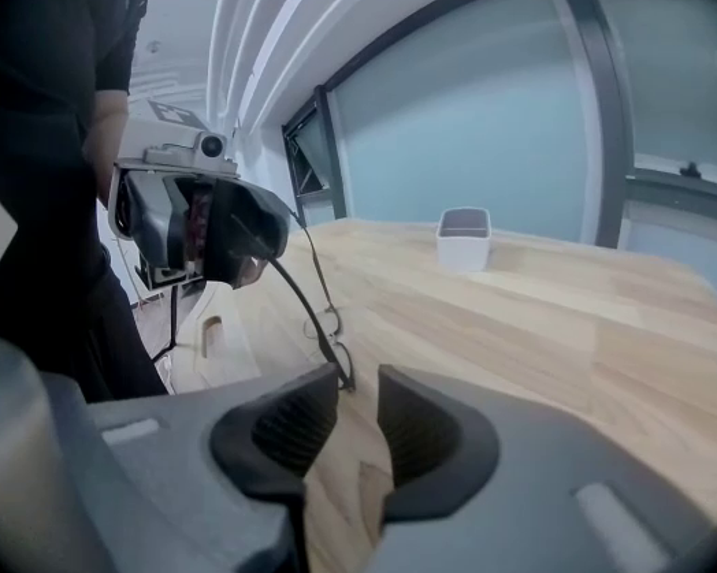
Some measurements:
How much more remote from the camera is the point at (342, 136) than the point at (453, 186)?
Approximately 18.1 in.
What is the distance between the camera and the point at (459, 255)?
Approximately 13.1 in.
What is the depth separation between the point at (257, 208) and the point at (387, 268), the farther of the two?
Approximately 11.1 in.
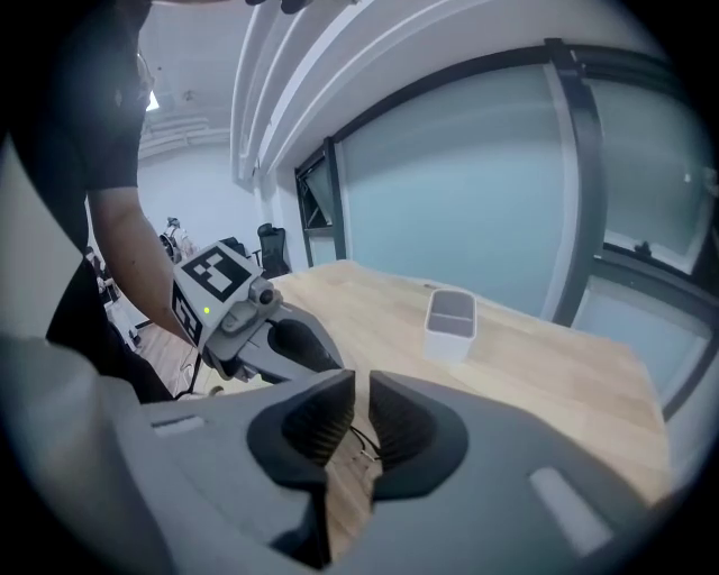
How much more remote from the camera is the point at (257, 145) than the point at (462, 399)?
Approximately 52.6 in.
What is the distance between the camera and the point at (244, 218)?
Approximately 100.4 in.
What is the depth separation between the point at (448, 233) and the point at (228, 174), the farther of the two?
Approximately 51.2 in.
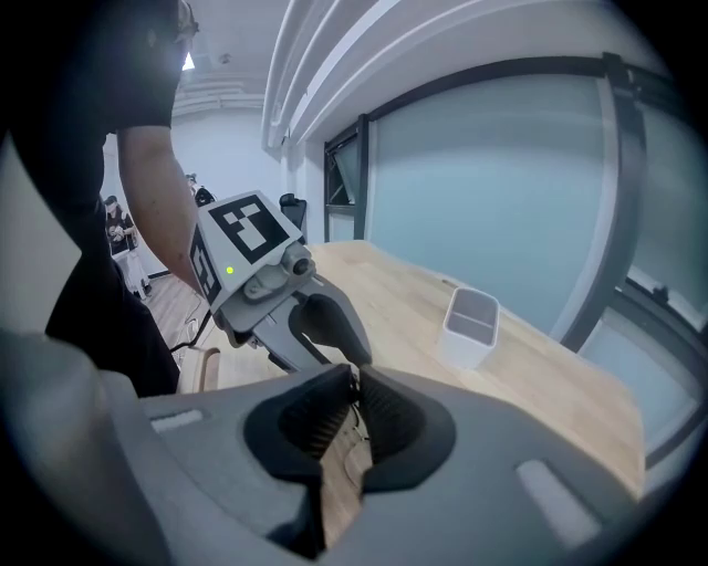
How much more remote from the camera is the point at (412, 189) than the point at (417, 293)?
Approximately 23.2 in.
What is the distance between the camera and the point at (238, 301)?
Approximately 4.5 in.
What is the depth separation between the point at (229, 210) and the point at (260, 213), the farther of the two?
Approximately 0.9 in.
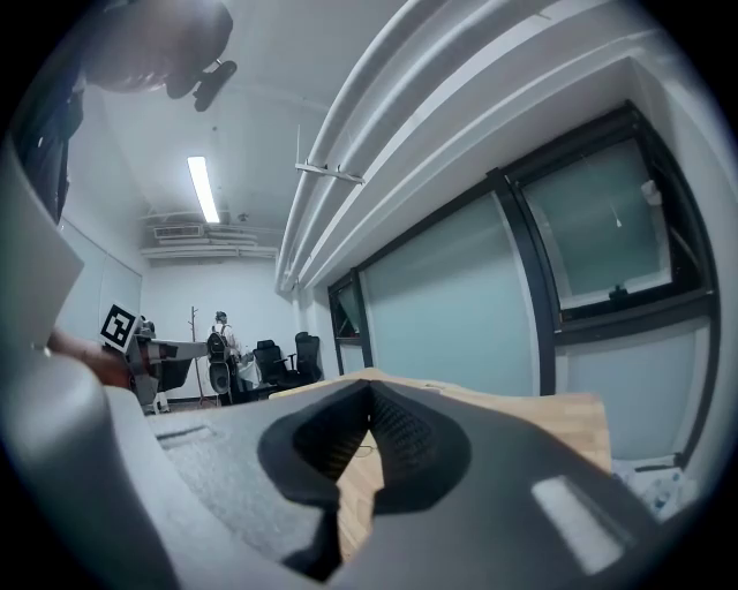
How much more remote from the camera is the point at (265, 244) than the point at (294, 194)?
Approximately 27.5 in.
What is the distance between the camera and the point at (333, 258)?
Approximately 78.3 in.
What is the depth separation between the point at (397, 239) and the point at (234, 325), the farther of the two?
Approximately 52.2 in.
